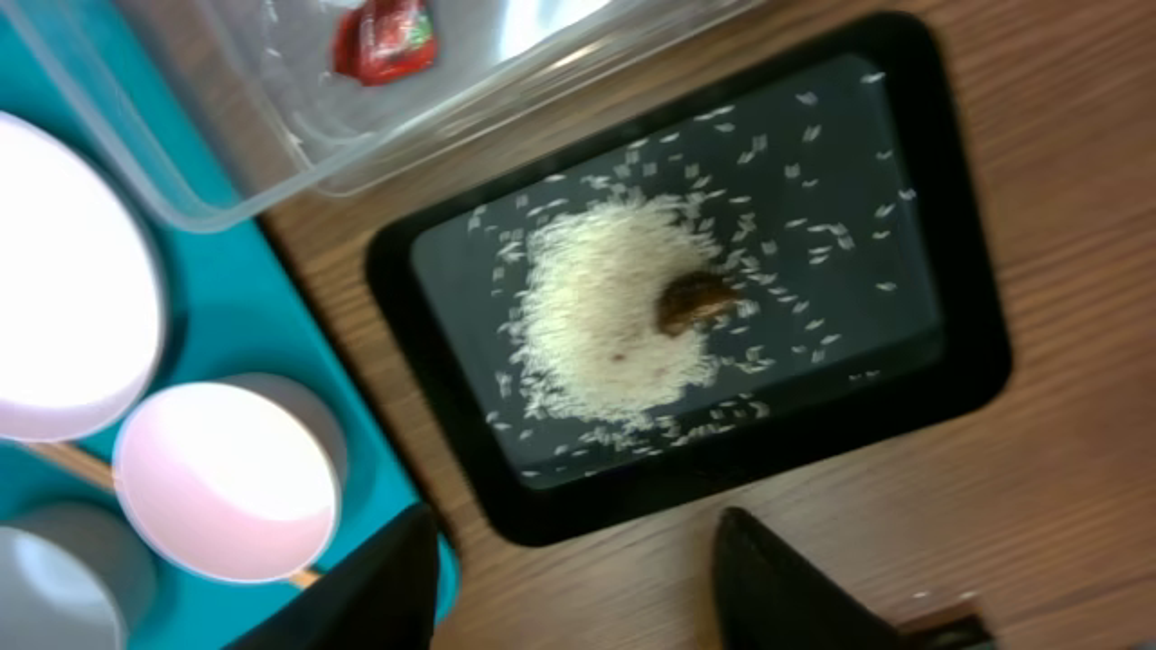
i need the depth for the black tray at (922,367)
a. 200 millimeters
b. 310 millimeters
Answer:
b.
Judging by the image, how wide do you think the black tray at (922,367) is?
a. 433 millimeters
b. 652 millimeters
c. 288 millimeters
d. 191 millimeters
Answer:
d.
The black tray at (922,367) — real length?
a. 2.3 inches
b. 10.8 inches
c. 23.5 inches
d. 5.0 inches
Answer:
b.
